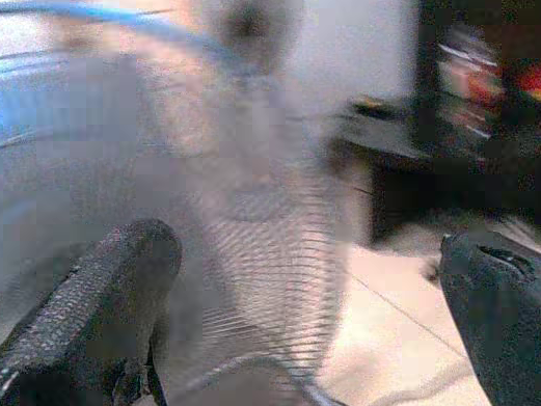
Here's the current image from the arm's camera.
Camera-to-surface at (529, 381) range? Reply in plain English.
Approximately 2.6 inches.
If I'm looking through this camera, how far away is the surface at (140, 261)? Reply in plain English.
3.1 inches.
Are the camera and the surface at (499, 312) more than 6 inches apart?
No
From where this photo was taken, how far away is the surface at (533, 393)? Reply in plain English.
The surface at (533, 393) sits about 2.6 inches away.
